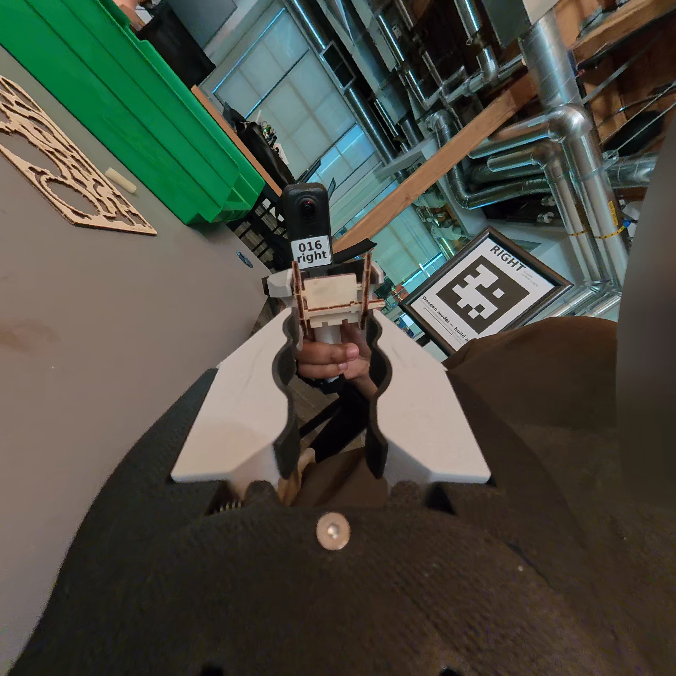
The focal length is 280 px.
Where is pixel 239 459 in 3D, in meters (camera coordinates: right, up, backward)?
(-0.023, -0.028, -0.066)

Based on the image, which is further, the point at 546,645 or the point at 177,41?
the point at 177,41

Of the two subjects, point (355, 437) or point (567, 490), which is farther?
point (355, 437)

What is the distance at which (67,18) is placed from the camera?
27.1cm

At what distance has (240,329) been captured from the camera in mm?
302

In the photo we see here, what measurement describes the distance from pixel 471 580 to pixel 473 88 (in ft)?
11.38

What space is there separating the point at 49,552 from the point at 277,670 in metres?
0.11

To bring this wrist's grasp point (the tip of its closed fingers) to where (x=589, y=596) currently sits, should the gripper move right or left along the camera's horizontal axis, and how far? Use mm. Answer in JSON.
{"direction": "right", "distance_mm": 41}

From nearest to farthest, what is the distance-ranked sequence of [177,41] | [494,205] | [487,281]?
[487,281]
[177,41]
[494,205]

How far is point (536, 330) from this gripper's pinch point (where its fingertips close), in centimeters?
27.0

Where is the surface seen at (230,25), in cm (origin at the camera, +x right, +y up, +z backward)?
(-183.3, 534.2, -484.8)

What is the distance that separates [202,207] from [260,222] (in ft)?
8.09

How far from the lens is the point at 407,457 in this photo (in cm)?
6.7

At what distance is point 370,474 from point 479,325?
567 mm

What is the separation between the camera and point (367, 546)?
0.05 m

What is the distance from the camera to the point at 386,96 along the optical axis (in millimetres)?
4319

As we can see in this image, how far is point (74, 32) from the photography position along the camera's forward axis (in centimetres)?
27.6

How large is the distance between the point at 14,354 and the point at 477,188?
4524mm

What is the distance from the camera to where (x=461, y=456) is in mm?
67

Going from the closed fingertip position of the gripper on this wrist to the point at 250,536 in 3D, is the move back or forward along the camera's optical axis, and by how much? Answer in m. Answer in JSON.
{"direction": "back", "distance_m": 0.103}

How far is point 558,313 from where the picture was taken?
2.67 metres

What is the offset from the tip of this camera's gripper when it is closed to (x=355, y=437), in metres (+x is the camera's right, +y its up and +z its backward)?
(0.026, -0.168, -0.283)

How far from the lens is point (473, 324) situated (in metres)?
0.70

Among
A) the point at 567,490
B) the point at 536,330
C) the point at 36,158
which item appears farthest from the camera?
the point at 536,330

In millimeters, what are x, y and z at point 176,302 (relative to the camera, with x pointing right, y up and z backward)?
(-137, 30, -241)

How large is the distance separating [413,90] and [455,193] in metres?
1.38
